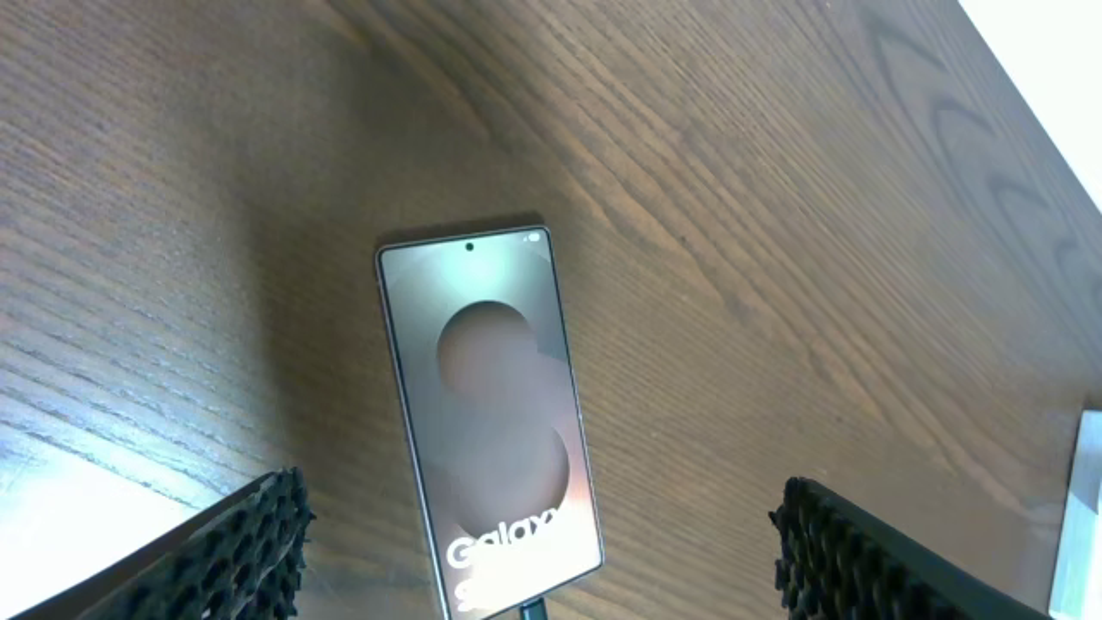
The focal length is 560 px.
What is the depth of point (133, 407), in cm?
18.4
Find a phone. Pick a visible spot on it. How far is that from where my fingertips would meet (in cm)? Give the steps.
Where the fingertips would meet: pixel (549, 509), depth ≈ 9.5 cm
Phone: pixel (472, 309), depth ≈ 23.2 cm
Ahead = object depth - fingertip depth = 23.2 - 9.5 = 13.7 cm
Right of the fingertips ≈ -3.3 cm
Down from the fingertips ≈ -3.5 cm
Straight-line distance = sqrt(ahead^2 + right^2 + down^2) = sqrt(13.7^2 + (-3.3)^2 + (-3.5)^2) = 14.5 cm
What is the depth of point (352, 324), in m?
0.22
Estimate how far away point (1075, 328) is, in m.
0.57
